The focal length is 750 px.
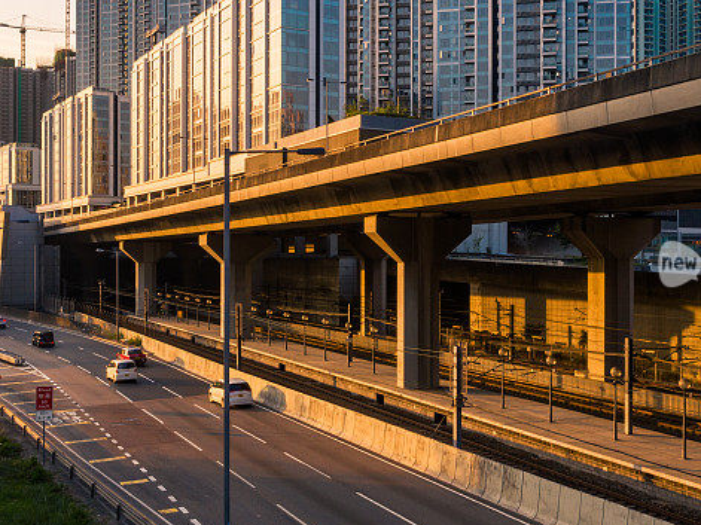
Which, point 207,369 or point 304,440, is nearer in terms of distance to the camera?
point 304,440

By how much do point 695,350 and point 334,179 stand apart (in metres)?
21.2

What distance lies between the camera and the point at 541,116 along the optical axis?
23.7m

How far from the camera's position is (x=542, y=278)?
177 ft

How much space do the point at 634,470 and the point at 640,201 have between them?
617 inches

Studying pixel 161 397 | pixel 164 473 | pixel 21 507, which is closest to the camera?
pixel 21 507

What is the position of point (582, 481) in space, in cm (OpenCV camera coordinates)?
(782, 737, 2494)

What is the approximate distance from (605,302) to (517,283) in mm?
17054

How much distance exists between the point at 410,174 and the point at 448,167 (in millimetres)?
3143

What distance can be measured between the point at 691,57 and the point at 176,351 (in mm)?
45059

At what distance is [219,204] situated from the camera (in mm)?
57252

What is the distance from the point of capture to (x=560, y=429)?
30.2 metres

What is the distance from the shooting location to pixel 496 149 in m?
26.2

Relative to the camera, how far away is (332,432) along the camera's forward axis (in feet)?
112

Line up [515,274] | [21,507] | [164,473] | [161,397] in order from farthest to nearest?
[515,274]
[161,397]
[164,473]
[21,507]

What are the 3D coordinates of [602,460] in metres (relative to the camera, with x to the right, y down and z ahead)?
(8.74, 6.88, 25.70)

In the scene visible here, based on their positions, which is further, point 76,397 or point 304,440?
point 76,397

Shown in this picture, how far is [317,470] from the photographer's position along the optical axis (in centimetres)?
2797

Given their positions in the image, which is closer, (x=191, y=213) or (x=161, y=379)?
(x=161, y=379)

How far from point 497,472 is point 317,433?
11.7 metres

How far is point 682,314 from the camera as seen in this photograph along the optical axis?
4220cm

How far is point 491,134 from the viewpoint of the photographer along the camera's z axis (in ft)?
86.0

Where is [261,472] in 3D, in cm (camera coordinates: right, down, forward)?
(-324, 767, 2775)
